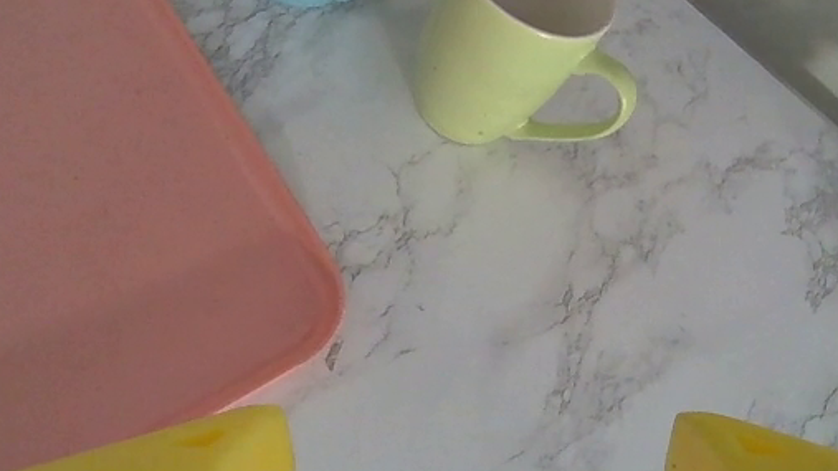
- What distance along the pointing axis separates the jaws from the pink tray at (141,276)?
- 15.6 centimetres
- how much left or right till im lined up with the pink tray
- 14.4 centimetres to the left
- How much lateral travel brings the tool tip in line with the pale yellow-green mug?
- 0.7 centimetres to the right
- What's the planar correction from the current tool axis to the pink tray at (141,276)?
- 14.4 centimetres to the left, then 7.3 centimetres down
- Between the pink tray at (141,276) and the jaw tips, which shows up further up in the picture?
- the pink tray at (141,276)
